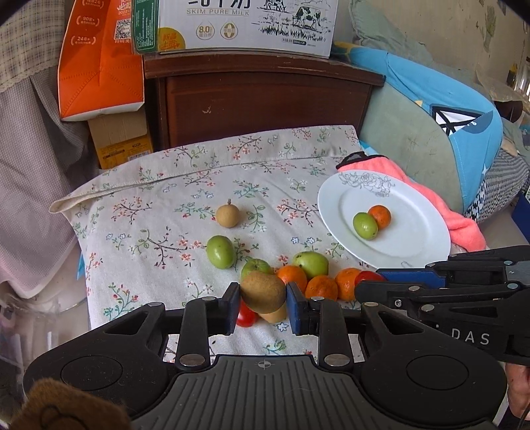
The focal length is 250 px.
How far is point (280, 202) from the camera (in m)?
0.320
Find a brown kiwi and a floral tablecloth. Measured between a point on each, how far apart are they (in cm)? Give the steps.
Brown kiwi: at (262, 292), depth ≈ 14.1 cm
Floral tablecloth: at (159, 212), depth ≈ 28.7 cm
Offset across the image ≈ 14.2 cm
Depth offset = 28.7 - 14.1 = 14.6 cm
Total distance = sqrt(offset across the image^2 + depth offset^2) = sqrt(14.2^2 + 14.6^2) = 20.4 cm
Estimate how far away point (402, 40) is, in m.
0.650
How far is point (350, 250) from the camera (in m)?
0.256
